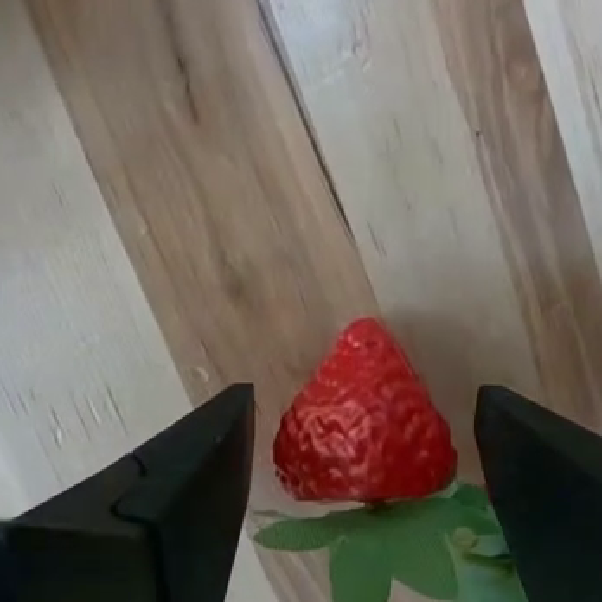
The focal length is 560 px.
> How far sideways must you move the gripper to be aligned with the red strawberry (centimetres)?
0.4 cm to the left
